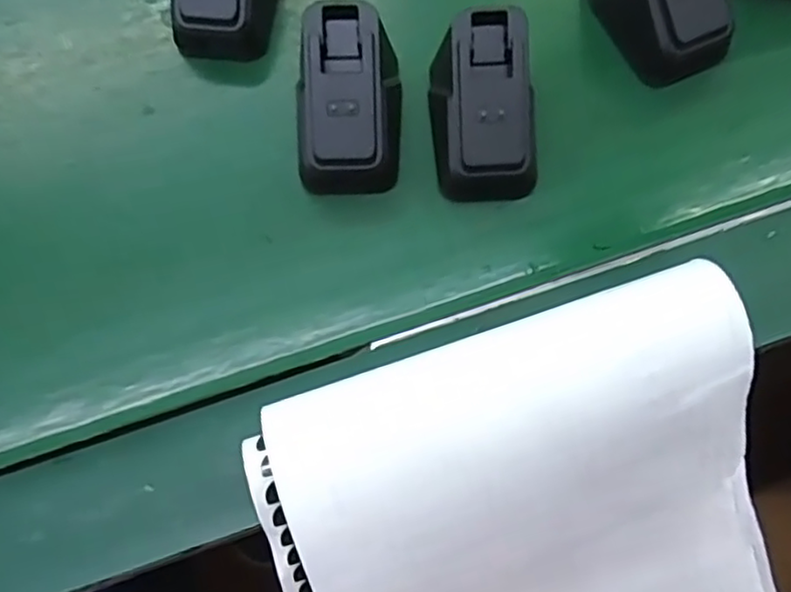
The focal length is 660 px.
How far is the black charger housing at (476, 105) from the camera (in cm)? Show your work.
Opposite edges: (476, 8), (486, 201)
Real size ~ 7.9 cm
Size in the image = sqrt((486 - 476)**2 + (201 - 8)**2) = 193 px
Distance = focal length * real size / size in the image = 660 * 7.9 / 193 = 27.0 cm
